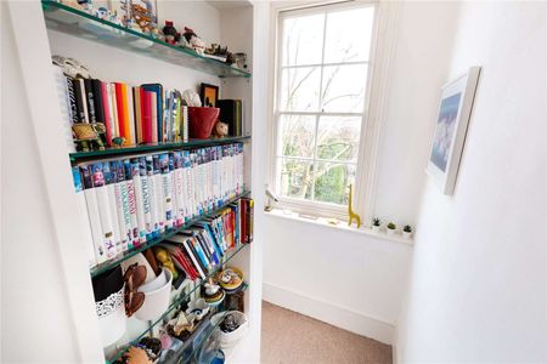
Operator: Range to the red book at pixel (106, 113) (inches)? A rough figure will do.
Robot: Roughly 32 inches
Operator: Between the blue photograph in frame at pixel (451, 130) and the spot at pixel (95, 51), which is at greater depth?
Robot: The blue photograph in frame at pixel (451, 130)
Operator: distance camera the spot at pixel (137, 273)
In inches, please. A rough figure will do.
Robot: Roughly 37 inches
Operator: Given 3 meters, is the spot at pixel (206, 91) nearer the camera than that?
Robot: Yes
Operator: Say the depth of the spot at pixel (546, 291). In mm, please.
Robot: Roughly 582 millimeters
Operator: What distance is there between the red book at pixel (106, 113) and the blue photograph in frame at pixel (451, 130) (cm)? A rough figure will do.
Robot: Roughly 128 centimeters
